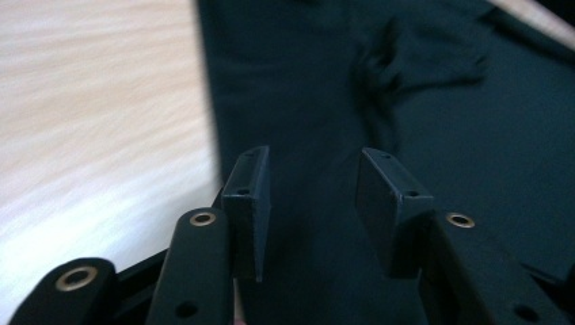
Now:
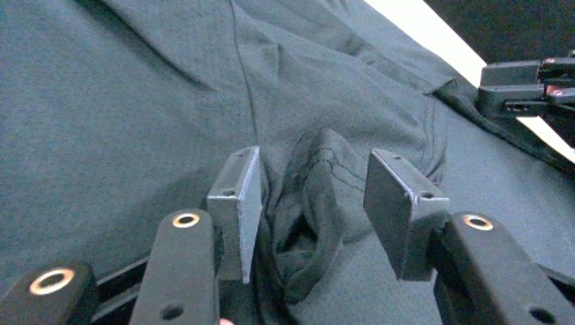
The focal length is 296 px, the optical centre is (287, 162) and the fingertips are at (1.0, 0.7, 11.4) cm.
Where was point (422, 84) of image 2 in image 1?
[472, 11]
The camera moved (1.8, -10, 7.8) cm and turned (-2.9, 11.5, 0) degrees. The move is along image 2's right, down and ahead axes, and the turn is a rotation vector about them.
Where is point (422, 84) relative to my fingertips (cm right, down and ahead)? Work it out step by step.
Same point in image 1: (472, 11)
Lens distortion: small
Corrected for the turn = (472, 11) rotated by (2.9, -11.5, 0) degrees = (401, 7)
Disparity in y = 7 - 84 = -77 px
Pixels from centre = 7 - 162 = -155 px
Depth = (focal length * move down - pixels from centre * move ahead) / disparity = (296 * (-10) - (-155) * 7.8) / (-77) = (-2960 - (-1209)) / (-77) = -1751 / (-77) = 22.7 cm
Right of the camera = (x - centre x) * depth / focal length = (422 - 287) * 22.7 / 296 = 10.4 cm
Down from the camera = (y - centre y) * depth / focal length = (84 - 162) * 22.7 / 296 = -6.0 cm
Offset = (right, down, depth) - fingertips = (10.4, -6.0, 22.7) - (1.0, 0.7, 11.4) = (9.4, -6.7, 11.3) cm
Would closing now pinch that exact spot? no
